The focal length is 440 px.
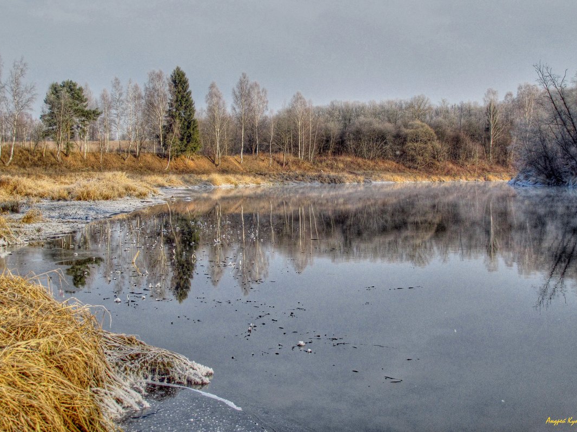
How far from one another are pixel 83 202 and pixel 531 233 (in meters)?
17.8

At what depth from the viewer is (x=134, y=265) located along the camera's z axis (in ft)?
27.7

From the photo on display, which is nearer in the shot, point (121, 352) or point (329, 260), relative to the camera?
point (121, 352)

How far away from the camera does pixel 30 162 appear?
44.5m

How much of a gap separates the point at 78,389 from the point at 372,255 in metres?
7.50

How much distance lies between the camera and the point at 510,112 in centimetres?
7653

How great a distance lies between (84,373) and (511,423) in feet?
10.2

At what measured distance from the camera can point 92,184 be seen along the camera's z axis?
2243 centimetres

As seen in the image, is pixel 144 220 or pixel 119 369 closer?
pixel 119 369

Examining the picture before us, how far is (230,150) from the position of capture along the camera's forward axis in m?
71.5

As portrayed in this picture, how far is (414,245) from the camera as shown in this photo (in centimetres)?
1063

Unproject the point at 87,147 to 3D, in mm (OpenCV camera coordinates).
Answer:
(-27862, -9556, 60674)

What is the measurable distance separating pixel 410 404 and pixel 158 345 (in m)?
2.62

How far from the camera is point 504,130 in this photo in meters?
73.9

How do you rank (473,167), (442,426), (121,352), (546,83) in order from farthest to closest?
(473,167) → (546,83) → (121,352) → (442,426)

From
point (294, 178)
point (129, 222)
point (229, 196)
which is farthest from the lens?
point (294, 178)

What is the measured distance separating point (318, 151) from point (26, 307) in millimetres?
70420

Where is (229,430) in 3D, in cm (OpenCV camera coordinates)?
(-42, 152, 312)

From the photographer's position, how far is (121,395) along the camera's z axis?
10.9ft

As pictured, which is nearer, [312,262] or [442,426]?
[442,426]

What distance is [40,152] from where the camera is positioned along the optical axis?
159 feet

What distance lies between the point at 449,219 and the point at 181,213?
10.5 meters

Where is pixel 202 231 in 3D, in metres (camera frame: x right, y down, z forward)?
(-2.55, 0.46, 13.06)
